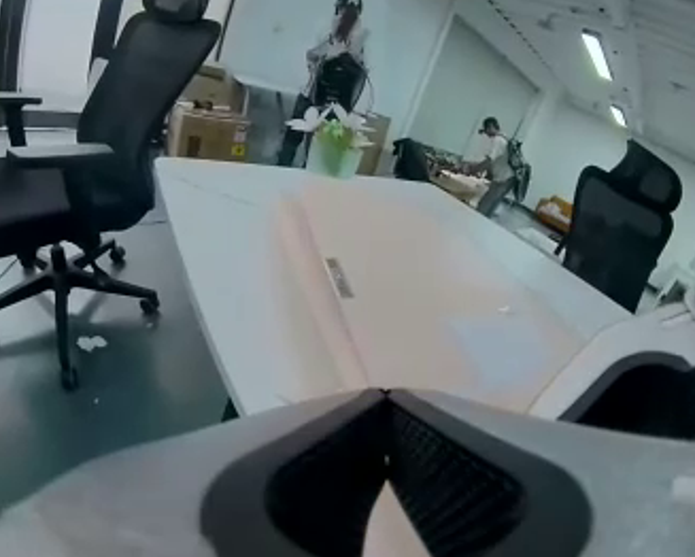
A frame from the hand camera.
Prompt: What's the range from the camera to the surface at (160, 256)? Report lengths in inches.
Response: That's 55 in.

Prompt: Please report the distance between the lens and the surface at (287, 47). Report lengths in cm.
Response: It's about 234 cm away.

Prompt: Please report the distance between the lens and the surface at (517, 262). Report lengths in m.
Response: Roughly 0.55 m.

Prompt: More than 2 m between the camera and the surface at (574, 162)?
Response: yes

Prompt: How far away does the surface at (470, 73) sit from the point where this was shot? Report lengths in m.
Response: About 3.54 m.

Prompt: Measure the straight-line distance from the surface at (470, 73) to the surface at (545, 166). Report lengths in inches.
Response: 74 in

